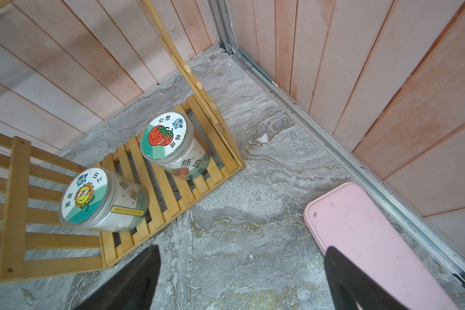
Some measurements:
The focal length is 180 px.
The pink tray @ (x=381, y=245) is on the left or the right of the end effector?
right
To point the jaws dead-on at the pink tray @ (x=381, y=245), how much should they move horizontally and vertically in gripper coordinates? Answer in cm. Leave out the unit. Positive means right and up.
(17.6, -10.6)
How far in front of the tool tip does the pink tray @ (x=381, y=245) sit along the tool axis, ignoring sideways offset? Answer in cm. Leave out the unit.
9.0
